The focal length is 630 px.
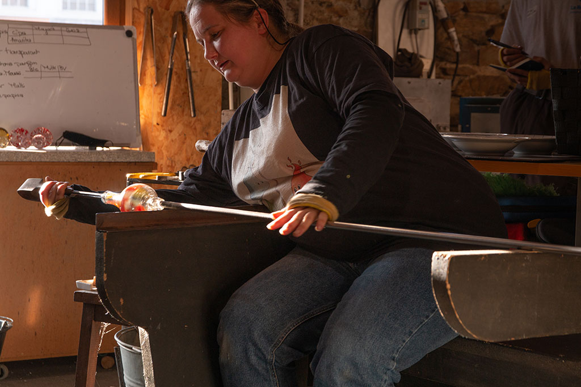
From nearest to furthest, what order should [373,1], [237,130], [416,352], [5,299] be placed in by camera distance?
[416,352] → [237,130] → [5,299] → [373,1]

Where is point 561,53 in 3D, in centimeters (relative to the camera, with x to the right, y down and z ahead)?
(132, -68, 306)

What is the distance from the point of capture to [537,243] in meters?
0.88

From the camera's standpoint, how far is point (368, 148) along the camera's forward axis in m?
1.03

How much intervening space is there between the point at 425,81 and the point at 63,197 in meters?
2.77

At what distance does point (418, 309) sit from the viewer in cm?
101

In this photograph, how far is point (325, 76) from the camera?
4.05 feet

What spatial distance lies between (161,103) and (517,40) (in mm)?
1882

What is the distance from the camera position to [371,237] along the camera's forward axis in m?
1.20

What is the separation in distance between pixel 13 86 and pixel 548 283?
2469 millimetres

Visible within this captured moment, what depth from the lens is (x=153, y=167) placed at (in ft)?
8.84

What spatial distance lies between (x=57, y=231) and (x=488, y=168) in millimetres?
1777

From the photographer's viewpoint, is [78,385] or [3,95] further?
[3,95]

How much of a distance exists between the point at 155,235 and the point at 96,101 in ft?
6.08

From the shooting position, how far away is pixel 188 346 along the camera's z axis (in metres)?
1.20

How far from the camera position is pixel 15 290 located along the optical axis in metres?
2.59

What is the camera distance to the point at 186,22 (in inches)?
127

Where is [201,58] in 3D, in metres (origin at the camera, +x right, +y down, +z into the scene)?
(-0.46, -0.69, 3.22)

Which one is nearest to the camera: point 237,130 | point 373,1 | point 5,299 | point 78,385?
point 237,130

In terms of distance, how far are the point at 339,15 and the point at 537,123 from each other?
1.51 meters

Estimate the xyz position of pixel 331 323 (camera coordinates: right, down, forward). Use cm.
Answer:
(7, 22, 107)

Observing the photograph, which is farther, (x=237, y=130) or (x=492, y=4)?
(x=492, y=4)

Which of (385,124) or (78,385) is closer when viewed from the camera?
(385,124)
